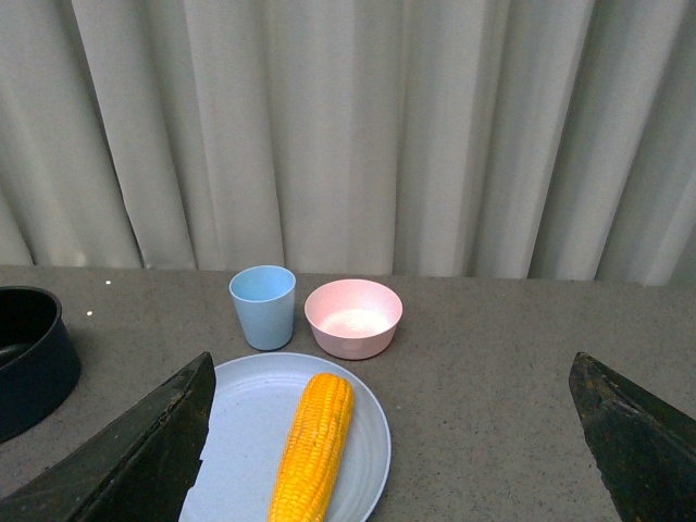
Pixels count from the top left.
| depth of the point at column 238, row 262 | 69.4 cm |
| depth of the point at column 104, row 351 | 53.8 cm |
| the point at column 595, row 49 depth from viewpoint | 53.9 cm |
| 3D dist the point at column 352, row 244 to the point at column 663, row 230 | 45.4 cm |
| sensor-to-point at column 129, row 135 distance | 56.5 cm |
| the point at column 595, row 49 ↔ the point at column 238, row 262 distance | 57.6 cm |
